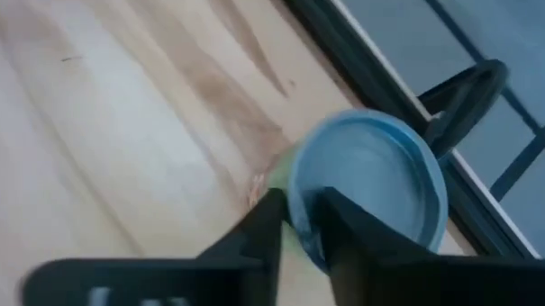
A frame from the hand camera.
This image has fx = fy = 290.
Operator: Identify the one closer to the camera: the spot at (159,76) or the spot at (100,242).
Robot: spot at (100,242)
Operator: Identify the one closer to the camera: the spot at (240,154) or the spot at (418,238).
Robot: spot at (418,238)
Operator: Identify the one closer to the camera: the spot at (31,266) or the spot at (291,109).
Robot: spot at (31,266)
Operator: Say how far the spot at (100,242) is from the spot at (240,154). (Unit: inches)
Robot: 3.5
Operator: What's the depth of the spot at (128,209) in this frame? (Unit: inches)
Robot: 6.3
